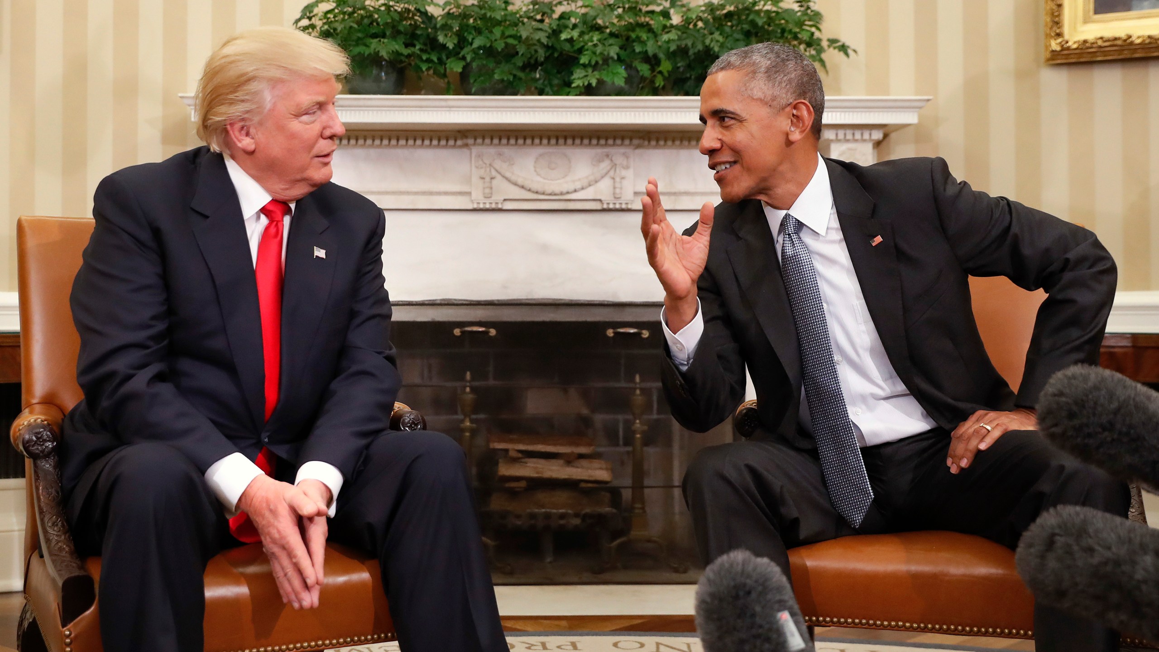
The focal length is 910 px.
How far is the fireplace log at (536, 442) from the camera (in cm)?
325.0
